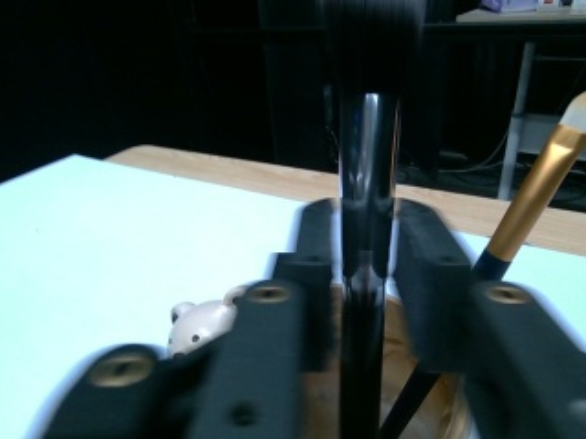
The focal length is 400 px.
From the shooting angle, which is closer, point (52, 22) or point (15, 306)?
point (15, 306)

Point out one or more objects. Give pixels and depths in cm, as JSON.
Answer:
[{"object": "gold brush", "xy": [537, 172], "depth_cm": 9.1}]

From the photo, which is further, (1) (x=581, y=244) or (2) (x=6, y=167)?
(2) (x=6, y=167)

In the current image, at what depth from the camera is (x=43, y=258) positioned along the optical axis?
34.8cm

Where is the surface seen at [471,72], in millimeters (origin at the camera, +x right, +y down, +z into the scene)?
(732, -604, 1561)

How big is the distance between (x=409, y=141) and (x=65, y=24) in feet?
4.17

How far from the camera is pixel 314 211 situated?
99mm

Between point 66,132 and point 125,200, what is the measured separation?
102.3 centimetres

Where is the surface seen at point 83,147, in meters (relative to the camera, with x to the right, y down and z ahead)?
(-0.662, -0.231, 1.330)

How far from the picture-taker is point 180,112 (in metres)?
1.50

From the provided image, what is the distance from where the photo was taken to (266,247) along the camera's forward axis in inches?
12.40

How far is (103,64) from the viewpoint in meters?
1.31

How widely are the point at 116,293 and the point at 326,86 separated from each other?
1391 millimetres

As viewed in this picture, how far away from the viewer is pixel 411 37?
0.08 metres

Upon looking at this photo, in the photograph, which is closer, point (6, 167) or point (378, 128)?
point (378, 128)

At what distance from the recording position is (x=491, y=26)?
2.610 ft

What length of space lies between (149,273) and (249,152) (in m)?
1.28

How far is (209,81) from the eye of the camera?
144.4 cm
